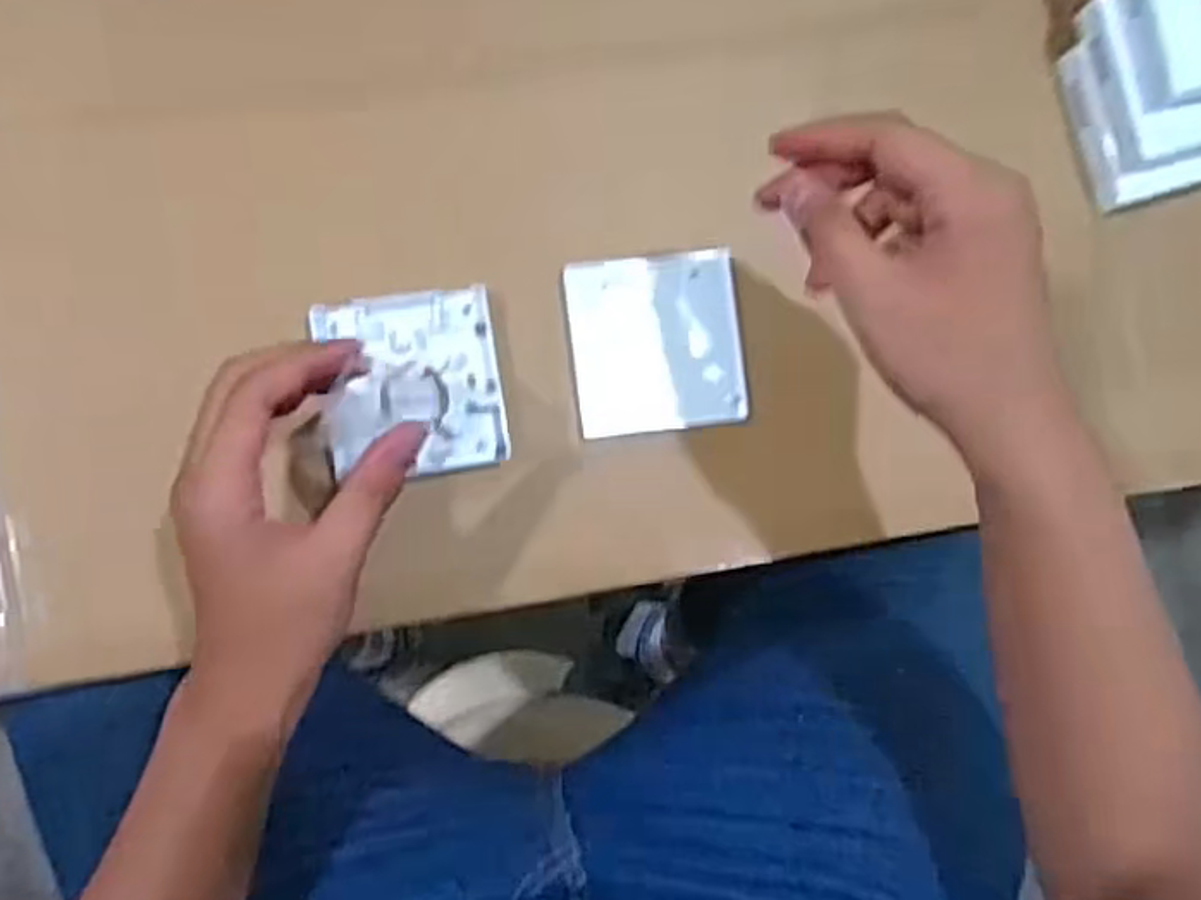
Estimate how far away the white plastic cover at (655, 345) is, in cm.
52.8
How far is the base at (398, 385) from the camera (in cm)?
51.6
